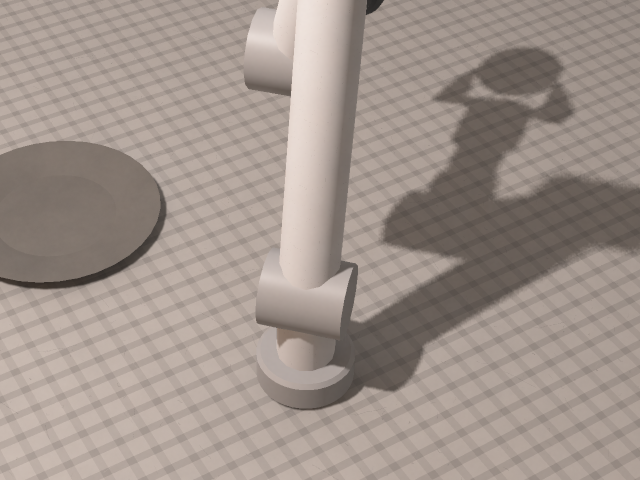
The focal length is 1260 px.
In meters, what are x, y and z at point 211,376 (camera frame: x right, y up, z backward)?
(-0.105, -0.132, -1.221)

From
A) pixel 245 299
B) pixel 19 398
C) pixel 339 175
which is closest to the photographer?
pixel 339 175

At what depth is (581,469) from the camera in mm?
1152

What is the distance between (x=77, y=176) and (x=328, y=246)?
0.44m

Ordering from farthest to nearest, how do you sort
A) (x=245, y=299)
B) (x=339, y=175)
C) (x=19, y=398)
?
(x=245, y=299) → (x=19, y=398) → (x=339, y=175)

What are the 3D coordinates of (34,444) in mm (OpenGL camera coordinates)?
(-262, -187, -1156)

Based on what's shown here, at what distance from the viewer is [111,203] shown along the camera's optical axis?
1.39m

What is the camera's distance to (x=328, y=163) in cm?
104.9

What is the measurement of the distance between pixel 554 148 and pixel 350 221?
0.28 meters

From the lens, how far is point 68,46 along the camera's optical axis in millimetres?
1613

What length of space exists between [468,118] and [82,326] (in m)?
0.55

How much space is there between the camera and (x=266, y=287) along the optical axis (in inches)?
44.13

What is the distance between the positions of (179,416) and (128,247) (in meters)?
0.23

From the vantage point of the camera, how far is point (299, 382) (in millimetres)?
1173

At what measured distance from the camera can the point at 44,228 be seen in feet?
4.46

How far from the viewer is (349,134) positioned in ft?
3.44

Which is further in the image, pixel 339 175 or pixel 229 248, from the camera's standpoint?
pixel 229 248

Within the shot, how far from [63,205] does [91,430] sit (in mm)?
314

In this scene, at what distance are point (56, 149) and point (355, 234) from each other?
0.36 metres

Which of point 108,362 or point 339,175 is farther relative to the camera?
point 108,362

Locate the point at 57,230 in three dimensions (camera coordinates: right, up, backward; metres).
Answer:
(-0.283, 0.010, -1.358)

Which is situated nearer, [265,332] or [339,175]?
[339,175]

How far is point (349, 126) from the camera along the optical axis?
41.06 inches
